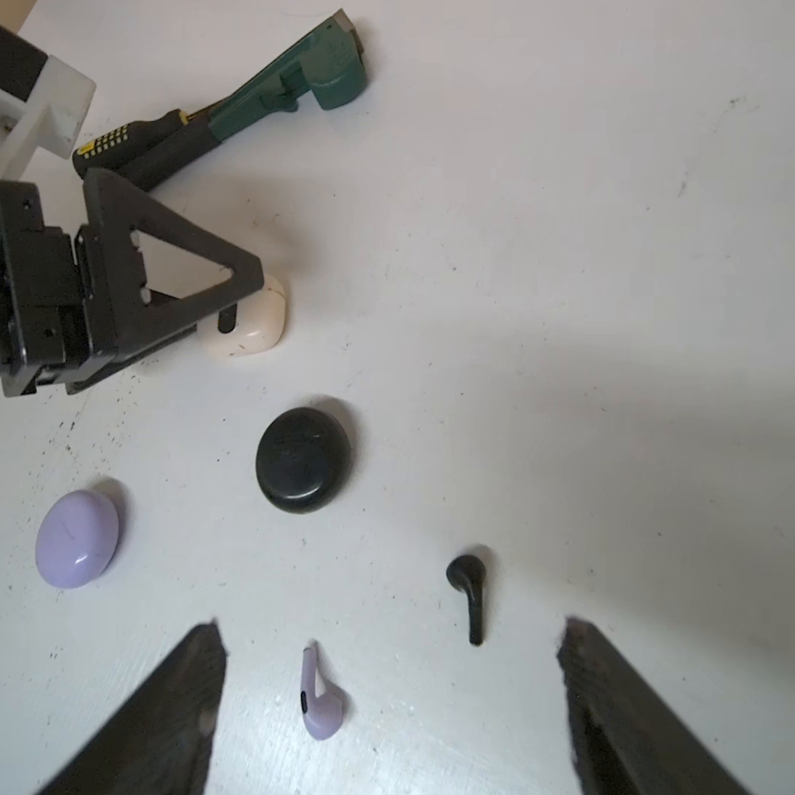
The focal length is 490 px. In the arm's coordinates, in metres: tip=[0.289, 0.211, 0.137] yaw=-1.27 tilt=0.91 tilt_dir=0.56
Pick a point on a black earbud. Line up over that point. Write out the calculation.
Black earbud: at (468, 568)
Where the gripper would land: (478, 619)
Offset right in the picture ≈ -0.003 m
Offset up in the picture ≈ 0.018 m
Picture right, in the arm's axes = (cos(yaw), sin(yaw)) = (cos(-1.27), sin(-1.27)) = (0.296, -0.955)
Picture up, in the arm's axes = (-sin(yaw), cos(yaw)) = (0.955, 0.296)
Move = offset right · picture right + offset up · picture up = -0.003 · (0.296, -0.955) + 0.018 · (0.955, 0.296) = (0.016, 0.008) m
Goal = tip + move = (0.289, 0.211) + (0.016, 0.008) = (0.305, 0.219) m
Distance to move = √(0.016² + 0.008²) = 0.018 m
Lined up already (within 0.02 m)? 0.018 < 0.02, so yes
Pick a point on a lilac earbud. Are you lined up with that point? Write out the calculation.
Lilac earbud: at (322, 708)
Where the gripper would land: (478, 619)
Offset right in the picture ≈ -0.068 m
Offset up in the picture ≈ -0.033 m
Picture right, in the arm's axes = (cos(yaw), sin(yaw)) = (cos(-1.27), sin(-1.27)) = (0.296, -0.955)
Picture up, in the arm's axes = (-sin(yaw), cos(yaw)) = (0.955, 0.296)
Move = offset right · picture right + offset up · picture up = -0.068 · (0.296, -0.955) + (-0.033) · (0.955, 0.296) = (-0.052, 0.055) m
Goal = tip + move = (0.289, 0.211) + (-0.052, 0.055) = (0.237, 0.266) m
Distance to move = √((-0.052)² + 0.055²) = 0.076 m
Lined up (within 0.02 m)? 0.076 ≥ 0.02, so no
